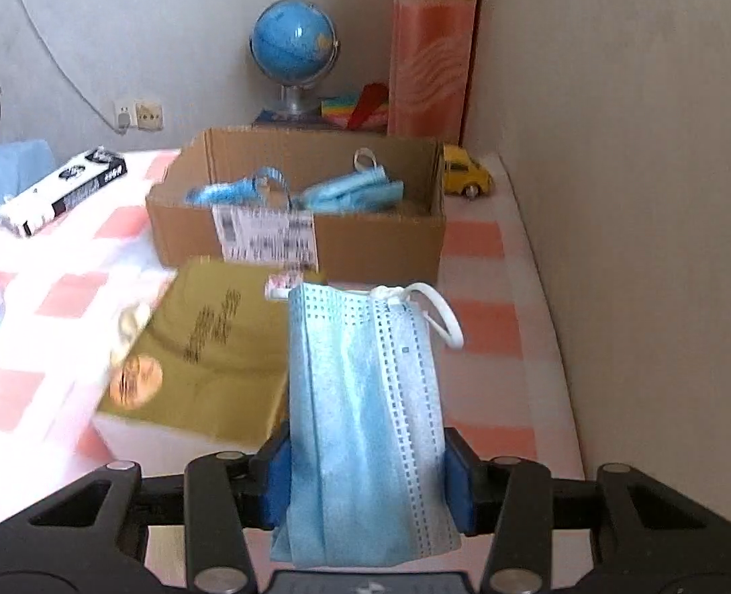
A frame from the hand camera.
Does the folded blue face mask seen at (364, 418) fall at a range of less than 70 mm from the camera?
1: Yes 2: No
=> 2
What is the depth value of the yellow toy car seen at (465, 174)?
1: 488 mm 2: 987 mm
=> 1
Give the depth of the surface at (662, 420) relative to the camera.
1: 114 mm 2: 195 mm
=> 2
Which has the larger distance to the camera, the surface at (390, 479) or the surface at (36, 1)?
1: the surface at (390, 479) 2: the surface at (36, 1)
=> 2
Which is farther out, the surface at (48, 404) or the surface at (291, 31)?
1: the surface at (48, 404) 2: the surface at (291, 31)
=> 2
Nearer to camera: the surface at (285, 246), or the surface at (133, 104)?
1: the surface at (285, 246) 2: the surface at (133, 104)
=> 1
